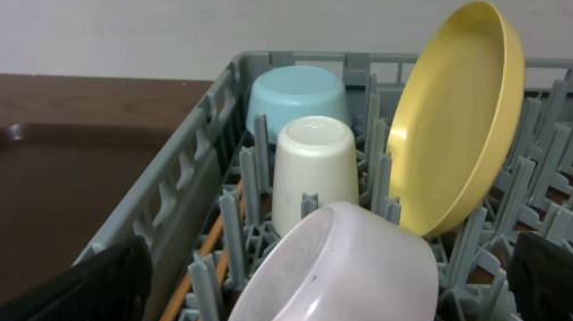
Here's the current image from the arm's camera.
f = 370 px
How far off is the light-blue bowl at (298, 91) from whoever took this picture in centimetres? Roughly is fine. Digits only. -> 37
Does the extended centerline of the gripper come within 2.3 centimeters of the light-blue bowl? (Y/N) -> N.
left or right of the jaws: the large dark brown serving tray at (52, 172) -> left
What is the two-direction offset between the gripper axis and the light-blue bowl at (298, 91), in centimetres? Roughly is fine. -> left: 3; down: 4
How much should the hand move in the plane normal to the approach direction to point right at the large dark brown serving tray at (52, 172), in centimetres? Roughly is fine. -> left: 30; down: 14
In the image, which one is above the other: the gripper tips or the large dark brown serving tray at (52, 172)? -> The large dark brown serving tray at (52, 172).
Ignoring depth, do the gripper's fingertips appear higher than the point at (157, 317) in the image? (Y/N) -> Y.
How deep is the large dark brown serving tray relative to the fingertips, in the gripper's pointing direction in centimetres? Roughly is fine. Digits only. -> 27
